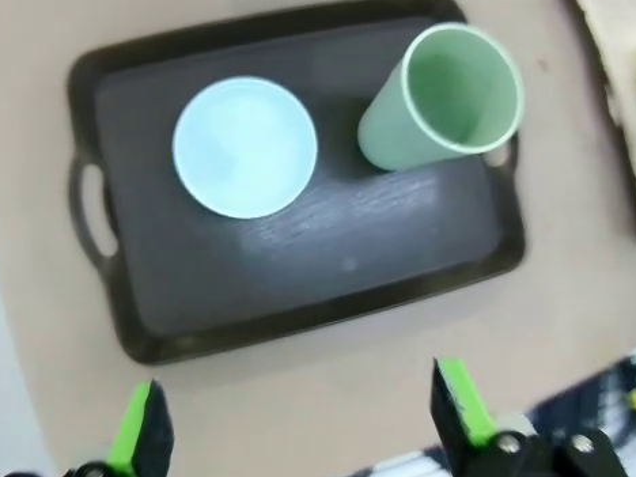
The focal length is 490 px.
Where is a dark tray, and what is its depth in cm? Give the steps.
Location: (200, 283)
Opposite edges: (258, 15), (326, 324)
Size in the image = sqrt((326 - 258)**2 + (324 - 15)**2) = 316 px
Actual size ~ 30.4 cm
Distance = focal length * actual size / size in the image = 490 * 30.4 / 316 = 47.1 cm
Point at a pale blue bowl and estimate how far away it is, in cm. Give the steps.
Location: (246, 137)
Opposite edges: (195, 97), (295, 198)
Size in the image = sqrt((295 - 195)**2 + (198 - 97)**2) = 142 px
Actual size ~ 11.9 cm
Distance = focal length * actual size / size in the image = 490 * 11.9 / 142 = 41.1 cm
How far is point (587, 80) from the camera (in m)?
0.51
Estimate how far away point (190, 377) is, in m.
0.43
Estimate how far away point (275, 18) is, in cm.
46.0
